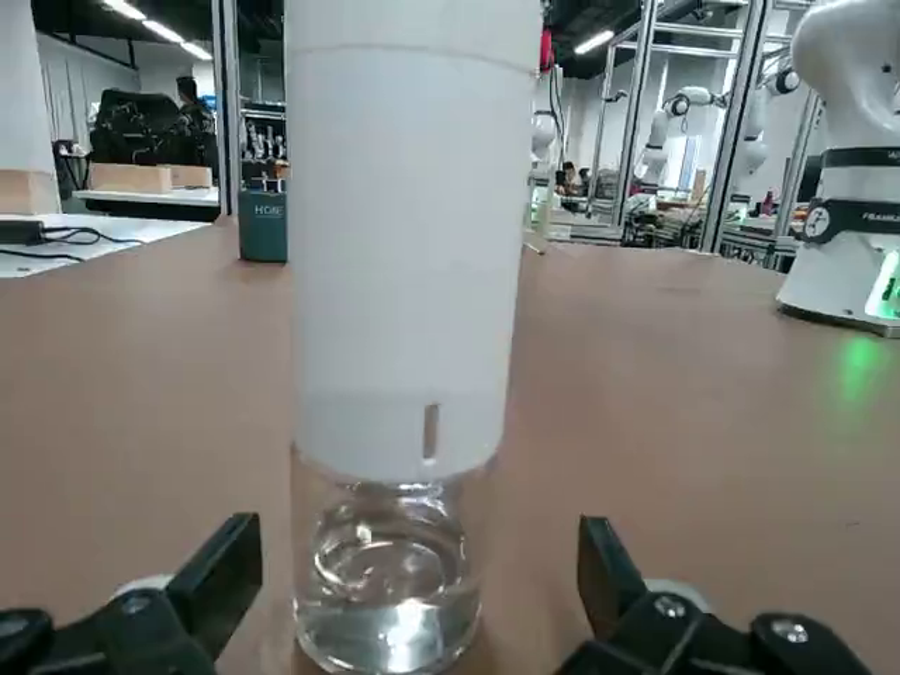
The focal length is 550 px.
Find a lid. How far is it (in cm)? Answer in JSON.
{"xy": [409, 238], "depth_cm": 12.1}
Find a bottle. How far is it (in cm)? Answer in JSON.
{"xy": [388, 577], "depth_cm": 15.0}
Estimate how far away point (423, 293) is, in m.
0.125
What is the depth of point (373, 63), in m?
0.111
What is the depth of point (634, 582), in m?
0.107
